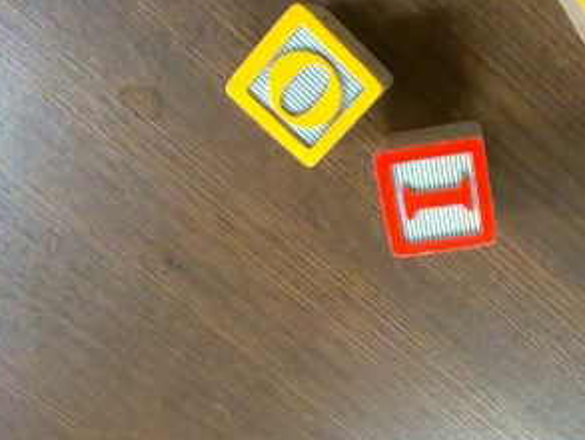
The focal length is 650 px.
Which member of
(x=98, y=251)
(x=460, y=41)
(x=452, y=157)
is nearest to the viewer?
(x=452, y=157)

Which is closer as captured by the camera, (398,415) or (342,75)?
(342,75)

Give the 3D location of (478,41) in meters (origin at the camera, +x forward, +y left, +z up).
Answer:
(0.187, -0.054, 0.052)

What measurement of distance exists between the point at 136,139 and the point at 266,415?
0.106 m

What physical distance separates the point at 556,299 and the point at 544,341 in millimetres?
16

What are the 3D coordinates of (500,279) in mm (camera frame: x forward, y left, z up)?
(205, -68, -19)

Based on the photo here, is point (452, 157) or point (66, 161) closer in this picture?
point (452, 157)

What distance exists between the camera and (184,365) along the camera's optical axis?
24.3cm

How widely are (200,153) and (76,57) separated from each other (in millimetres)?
45

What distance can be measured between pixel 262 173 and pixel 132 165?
4.2cm

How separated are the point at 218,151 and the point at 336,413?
101 millimetres

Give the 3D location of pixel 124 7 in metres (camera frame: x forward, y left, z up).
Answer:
(0.210, 0.048, 0.062)

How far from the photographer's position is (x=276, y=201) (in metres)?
0.216

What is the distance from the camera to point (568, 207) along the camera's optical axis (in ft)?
0.632

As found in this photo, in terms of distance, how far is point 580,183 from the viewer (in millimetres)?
190

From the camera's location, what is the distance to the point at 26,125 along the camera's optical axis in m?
0.230

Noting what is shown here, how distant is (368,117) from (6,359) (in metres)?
0.163

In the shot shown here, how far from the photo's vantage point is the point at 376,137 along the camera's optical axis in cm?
20.2

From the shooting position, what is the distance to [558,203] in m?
0.193

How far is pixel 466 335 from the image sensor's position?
8.38 inches

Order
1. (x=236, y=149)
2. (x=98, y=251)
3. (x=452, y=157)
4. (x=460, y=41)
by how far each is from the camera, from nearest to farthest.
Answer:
(x=452, y=157)
(x=460, y=41)
(x=236, y=149)
(x=98, y=251)

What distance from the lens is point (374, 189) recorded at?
8.14 inches
